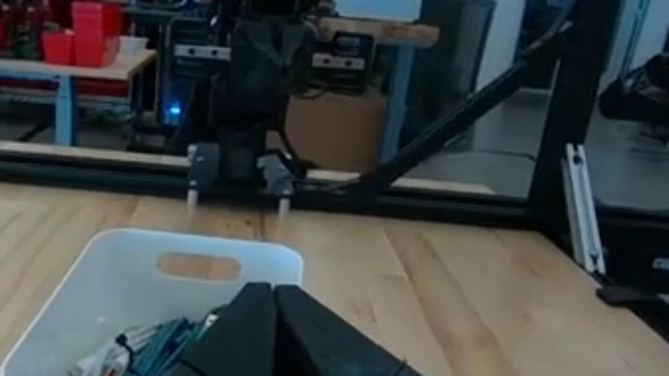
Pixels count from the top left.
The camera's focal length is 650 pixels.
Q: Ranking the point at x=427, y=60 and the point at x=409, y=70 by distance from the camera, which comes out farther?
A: the point at x=427, y=60
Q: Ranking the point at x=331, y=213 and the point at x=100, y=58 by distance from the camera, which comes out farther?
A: the point at x=100, y=58
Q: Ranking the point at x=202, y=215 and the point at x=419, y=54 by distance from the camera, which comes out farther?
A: the point at x=419, y=54
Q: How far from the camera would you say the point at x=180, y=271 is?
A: 0.47 m
